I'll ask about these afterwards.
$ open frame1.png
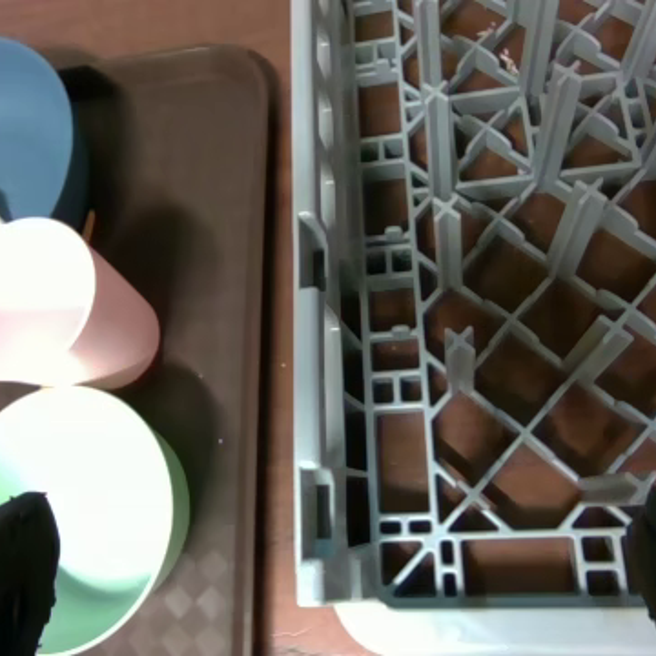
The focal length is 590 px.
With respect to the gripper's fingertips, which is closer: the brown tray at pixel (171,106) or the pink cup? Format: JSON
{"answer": "pink cup"}
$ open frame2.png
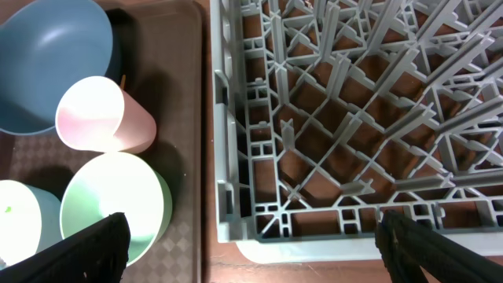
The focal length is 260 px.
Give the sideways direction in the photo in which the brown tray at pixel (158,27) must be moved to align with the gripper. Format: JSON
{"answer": "right"}
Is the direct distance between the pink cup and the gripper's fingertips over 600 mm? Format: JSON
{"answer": false}
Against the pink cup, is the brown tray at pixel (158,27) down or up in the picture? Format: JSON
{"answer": "up"}
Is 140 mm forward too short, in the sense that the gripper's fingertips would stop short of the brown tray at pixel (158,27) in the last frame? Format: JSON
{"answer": true}
